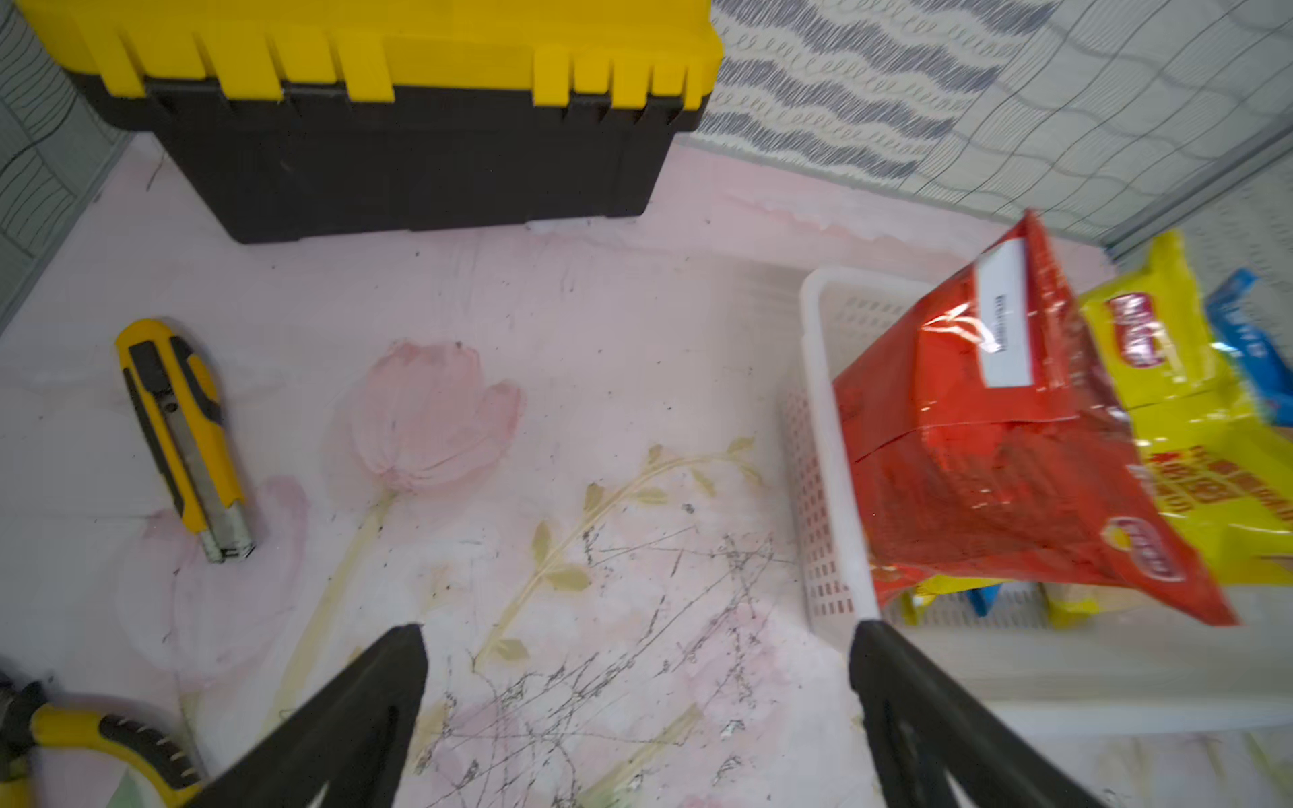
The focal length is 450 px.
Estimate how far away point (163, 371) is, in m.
0.27
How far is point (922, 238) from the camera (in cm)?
55.6
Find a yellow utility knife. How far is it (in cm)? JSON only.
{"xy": [168, 377], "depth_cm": 26.7}
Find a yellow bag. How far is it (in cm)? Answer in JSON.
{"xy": [1147, 338], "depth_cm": 24.7}
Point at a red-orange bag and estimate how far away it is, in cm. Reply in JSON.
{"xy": [999, 475], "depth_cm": 19.8}
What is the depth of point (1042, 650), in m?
0.35
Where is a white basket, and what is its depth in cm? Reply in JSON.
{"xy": [1142, 671], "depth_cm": 32.6}
